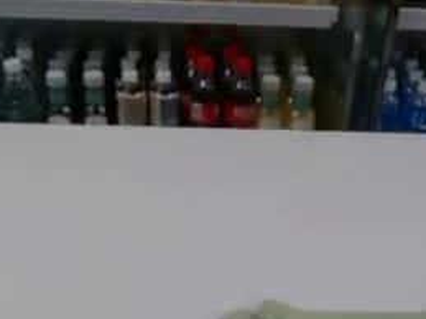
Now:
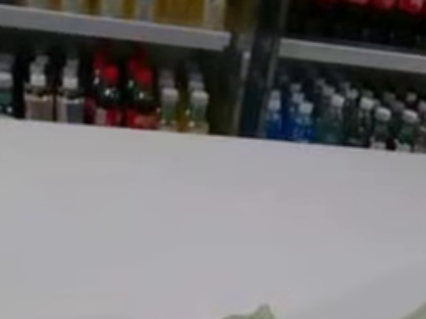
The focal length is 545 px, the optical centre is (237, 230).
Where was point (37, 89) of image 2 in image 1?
[129, 86]
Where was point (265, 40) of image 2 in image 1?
[380, 12]
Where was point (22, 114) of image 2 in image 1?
[114, 113]
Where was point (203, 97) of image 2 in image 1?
[307, 82]
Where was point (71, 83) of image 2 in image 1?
[164, 76]
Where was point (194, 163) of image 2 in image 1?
[326, 180]
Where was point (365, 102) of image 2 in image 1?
out of view
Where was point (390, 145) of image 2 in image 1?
out of view
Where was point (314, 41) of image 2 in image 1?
out of view
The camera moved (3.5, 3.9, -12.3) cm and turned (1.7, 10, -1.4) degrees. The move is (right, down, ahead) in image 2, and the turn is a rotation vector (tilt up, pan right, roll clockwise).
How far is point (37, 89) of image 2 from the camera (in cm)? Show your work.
Match in image 1: (129, 86)
Lens distortion: small
With the camera's turn undone = (129, 86) rotated by (-1.7, -10, 1.4) degrees = (30, 92)
Shift in x = 30 - 37 = -7 px, too small to triangulate
Depth ~ 118.2 cm
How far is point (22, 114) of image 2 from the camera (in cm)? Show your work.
Match in image 1: (114, 113)
Lens distortion: small
With the camera's turn undone = (114, 113) rotated by (-1.7, -10, 1.4) degrees = (13, 119)
Shift in x = 13 - 22 = -9 px, too small to triangulate
Depth ~ 122.7 cm
